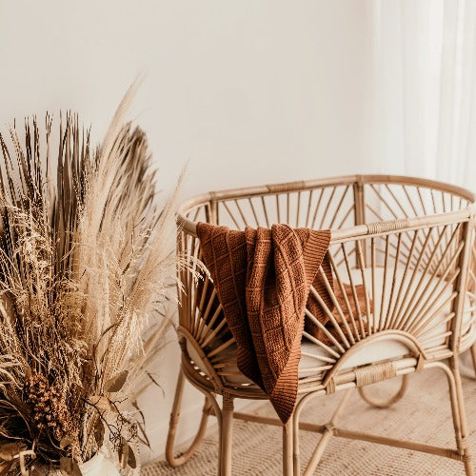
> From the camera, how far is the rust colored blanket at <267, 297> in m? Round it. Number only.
2.1
